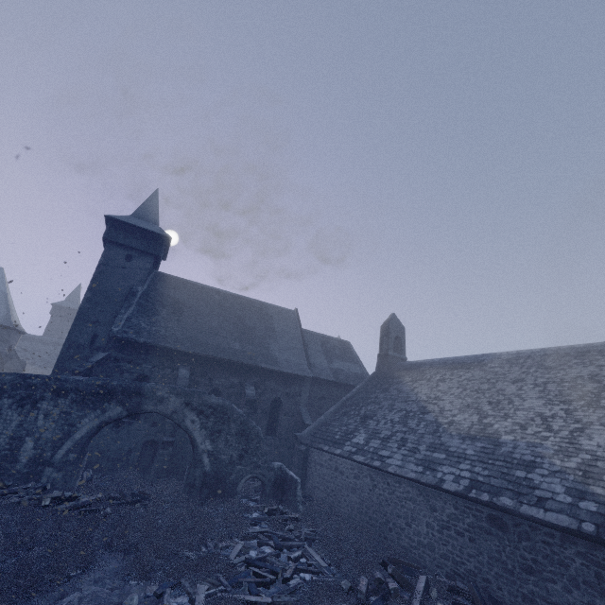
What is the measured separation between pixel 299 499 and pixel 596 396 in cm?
1225

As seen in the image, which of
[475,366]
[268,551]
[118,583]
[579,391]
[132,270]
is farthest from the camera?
[132,270]

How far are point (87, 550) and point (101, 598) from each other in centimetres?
206

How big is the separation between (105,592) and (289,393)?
15137 mm

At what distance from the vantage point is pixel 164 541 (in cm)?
884

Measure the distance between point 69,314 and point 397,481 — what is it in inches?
2230

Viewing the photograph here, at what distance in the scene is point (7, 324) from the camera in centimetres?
2303

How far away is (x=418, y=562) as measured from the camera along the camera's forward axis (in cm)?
1052

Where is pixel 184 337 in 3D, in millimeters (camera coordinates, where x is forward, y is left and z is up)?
(19797, 7702, -2258)

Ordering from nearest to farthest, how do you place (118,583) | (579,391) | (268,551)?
(118,583) < (268,551) < (579,391)

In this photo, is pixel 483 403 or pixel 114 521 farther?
pixel 483 403

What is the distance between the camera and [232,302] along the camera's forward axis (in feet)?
82.1

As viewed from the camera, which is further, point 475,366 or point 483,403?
point 475,366

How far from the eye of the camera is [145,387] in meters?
14.0

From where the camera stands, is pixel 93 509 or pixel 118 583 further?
pixel 93 509

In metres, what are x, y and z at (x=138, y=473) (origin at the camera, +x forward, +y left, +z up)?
(16.52, 8.95, -9.32)

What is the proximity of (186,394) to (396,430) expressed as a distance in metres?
10.4

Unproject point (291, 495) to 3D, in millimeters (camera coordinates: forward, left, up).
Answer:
(14148, 508, -9042)

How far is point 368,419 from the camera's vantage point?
17.4 meters

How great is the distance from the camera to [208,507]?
40.8ft

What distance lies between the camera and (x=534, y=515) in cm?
793

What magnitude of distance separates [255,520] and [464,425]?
9540mm

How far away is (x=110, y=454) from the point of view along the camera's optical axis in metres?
16.2
